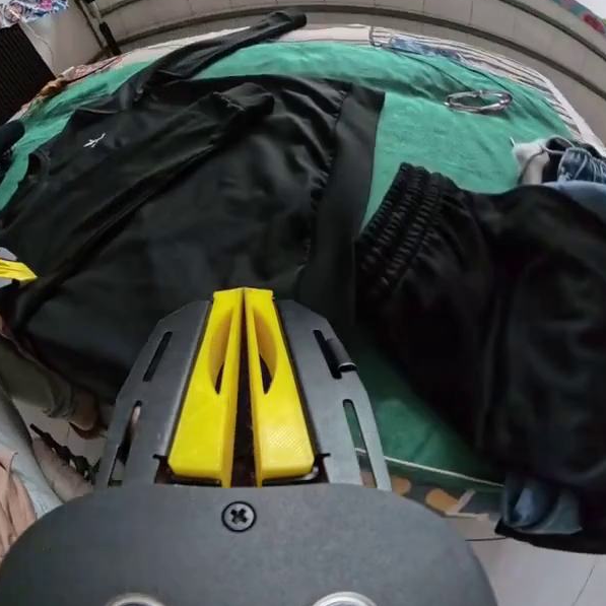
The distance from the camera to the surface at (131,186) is 14.3 in.
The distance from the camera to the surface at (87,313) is 11.5 in.
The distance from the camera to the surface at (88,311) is 11.6 in.
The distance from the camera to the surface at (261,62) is 19.4 in.
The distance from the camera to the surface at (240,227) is 12.7 in.
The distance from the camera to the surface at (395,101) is 17.0 in.
